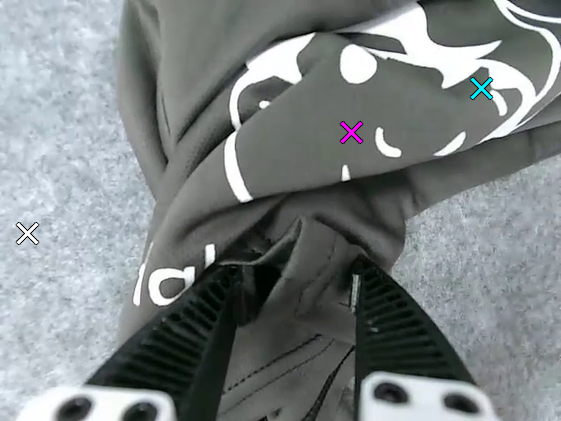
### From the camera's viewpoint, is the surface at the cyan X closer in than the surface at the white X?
yes

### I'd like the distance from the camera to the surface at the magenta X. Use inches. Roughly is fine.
5 inches

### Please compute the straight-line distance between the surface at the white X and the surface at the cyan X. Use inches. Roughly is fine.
6 inches

